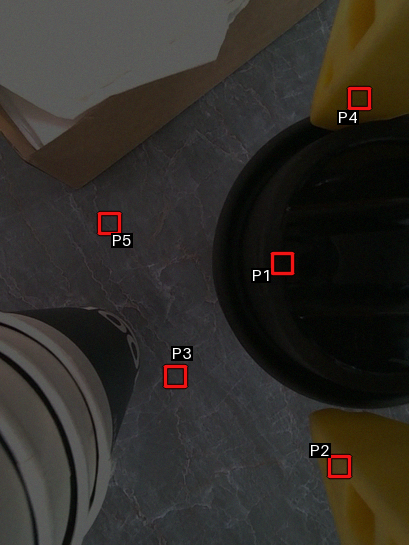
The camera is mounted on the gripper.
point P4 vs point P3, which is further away point P3
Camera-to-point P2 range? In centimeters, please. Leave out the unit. 7.2
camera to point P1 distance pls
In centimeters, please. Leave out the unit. 8.2
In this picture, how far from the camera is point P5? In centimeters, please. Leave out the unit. 21.0
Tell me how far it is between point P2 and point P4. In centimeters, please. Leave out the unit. 8.4
